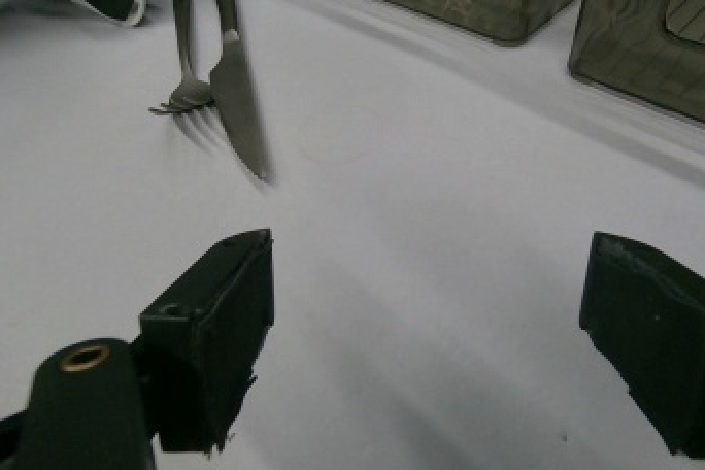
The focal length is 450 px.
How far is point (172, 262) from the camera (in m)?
0.170
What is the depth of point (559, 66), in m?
0.212
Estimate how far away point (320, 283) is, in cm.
15.7
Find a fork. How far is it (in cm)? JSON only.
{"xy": [190, 95], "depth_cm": 23.2}
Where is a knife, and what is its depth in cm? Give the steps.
Location: (229, 73)
Endpoints: (210, 81), (248, 74)
Apparent span = √((248 - 210)² + (81 - 74)²) = 39 px
Physical span ≈ 2.1 cm
Depth = focal length × physical span / apparent span = 450 × 2.1 / 39 = 24.2 cm
